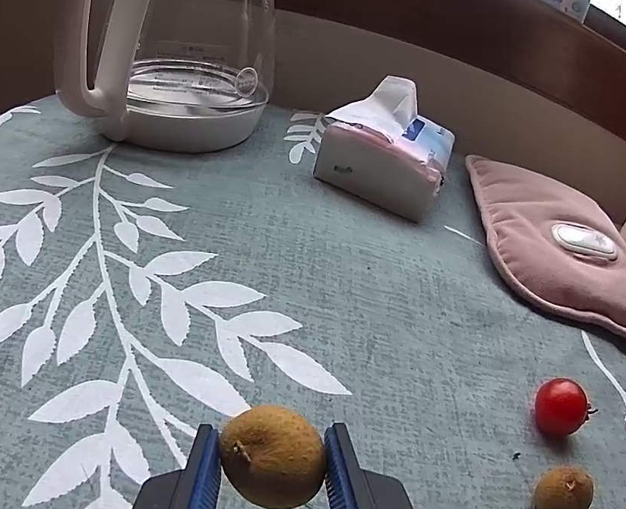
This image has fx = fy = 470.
Q: how far away is point 563,207 from the camera in this shot
Reply in plain English.
A: Looks like 0.364 m.
Q: does the camera sit more than 0.15 m from point 404,192
Write 1 for yes and 0 for no.
A: 1
Q: What depth does the camera see point 165,257 at? Reply in plain English.
A: Looks like 0.231 m.
Q: What's the range from the camera to point 437,405? Reply in plain English.
A: About 0.201 m from the camera.
Q: Find the depth of point 172,212. Reply in plain English.
A: Somewhere near 0.266 m.
